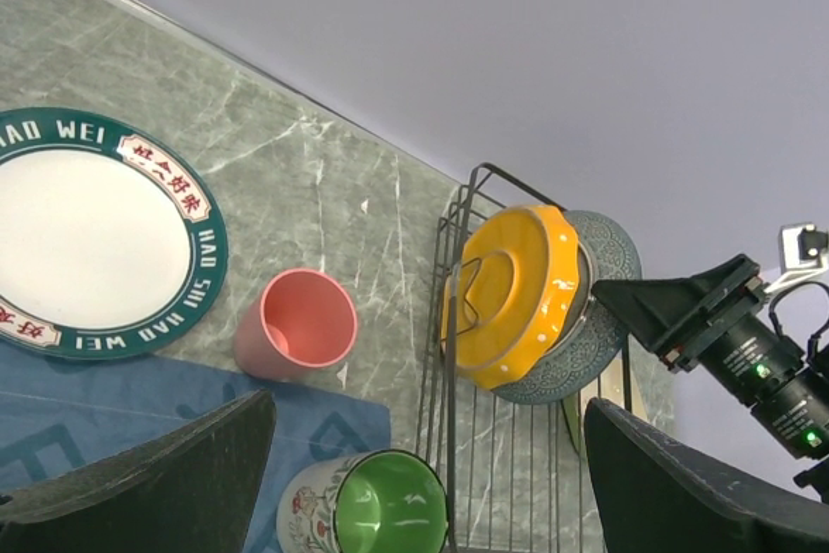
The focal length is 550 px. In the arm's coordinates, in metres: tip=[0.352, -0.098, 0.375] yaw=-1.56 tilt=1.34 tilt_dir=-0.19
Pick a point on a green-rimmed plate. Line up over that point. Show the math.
Green-rimmed plate: at (114, 246)
Spot straight below the gripper: (139, 503)
Offset right in the picture ~ -0.058 m
Offset up in the picture ~ 0.193 m
Picture right, in the arm's axes = (cos(yaw), sin(yaw)) = (cos(-1.56), sin(-1.56)) = (0.011, -1.000)
Picture up, in the arm's axes = (-sin(yaw), cos(yaw)) = (1.000, 0.011)
Move = offset right * picture right + offset up * picture up = -0.058 * (0.011, -1.000) + 0.193 * (1.000, 0.011) = (0.192, 0.060) m
Target = tip + move = (0.352, -0.098) + (0.192, 0.060) = (0.544, -0.038) m
Distance to move = sqrt(0.192**2 + 0.060**2) = 0.201 m
Already lined up (within 0.02 m)? 0.201 >= 0.02, so no
